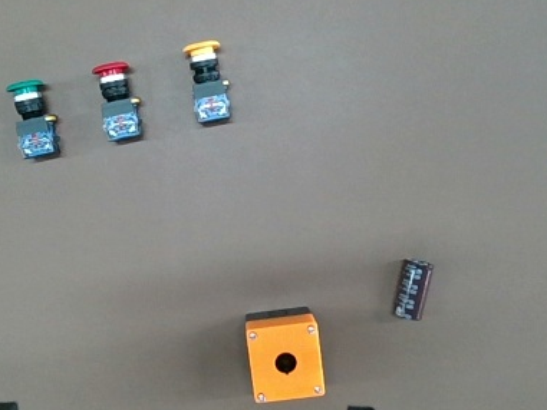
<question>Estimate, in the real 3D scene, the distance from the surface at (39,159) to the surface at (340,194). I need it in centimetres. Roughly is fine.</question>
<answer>The distance from the surface at (39,159) to the surface at (340,194) is 33 centimetres.</answer>
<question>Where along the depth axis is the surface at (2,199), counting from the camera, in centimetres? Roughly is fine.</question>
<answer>Along the camera's viewing axis, the surface at (2,199) is 59 centimetres out.</answer>
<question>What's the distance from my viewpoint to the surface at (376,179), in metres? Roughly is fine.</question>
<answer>From where the picture was taken, the surface at (376,179) is about 0.61 metres away.</answer>
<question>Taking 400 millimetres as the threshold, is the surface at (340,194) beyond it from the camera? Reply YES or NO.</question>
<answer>YES</answer>
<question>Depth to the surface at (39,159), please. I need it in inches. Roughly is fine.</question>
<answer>Relative to the camera, the surface at (39,159) sits at a depth of 23 inches.</answer>
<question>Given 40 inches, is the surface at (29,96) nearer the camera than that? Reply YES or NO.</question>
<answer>YES</answer>
